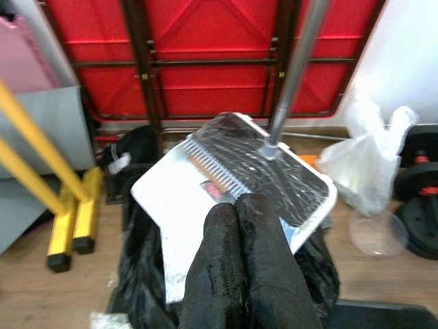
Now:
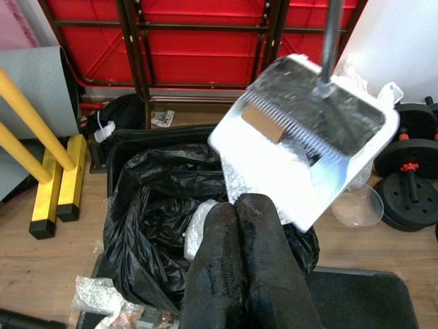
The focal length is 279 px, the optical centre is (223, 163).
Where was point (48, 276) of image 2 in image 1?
[64, 312]
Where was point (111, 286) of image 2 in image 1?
[127, 322]
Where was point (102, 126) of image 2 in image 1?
[118, 158]
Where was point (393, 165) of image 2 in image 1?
[413, 189]
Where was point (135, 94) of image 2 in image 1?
[148, 126]
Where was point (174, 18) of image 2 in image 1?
[185, 55]
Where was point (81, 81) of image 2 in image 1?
[97, 116]
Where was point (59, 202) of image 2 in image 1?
[75, 235]
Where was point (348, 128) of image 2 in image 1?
moved
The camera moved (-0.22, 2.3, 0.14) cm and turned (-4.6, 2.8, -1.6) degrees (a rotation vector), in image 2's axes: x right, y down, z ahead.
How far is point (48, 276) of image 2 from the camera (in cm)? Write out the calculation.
Match in image 1: (64, 312)
Lens distortion: small
With the camera's turn undone = (64, 312) rotated by (4.6, -2.8, 1.6) degrees = (48, 284)
Disparity in y = 284 - 276 = 8 px, too small to triangulate
Depth ≈ 82.8 cm
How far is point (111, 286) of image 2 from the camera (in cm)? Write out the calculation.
Match in image 1: (127, 322)
Lens distortion: small
With the camera's turn undone = (127, 322) rotated by (4.6, -2.8, 1.6) degrees = (112, 293)
Disparity in y = 293 - 286 = 7 px, too small to triangulate
Depth ≈ 78.8 cm
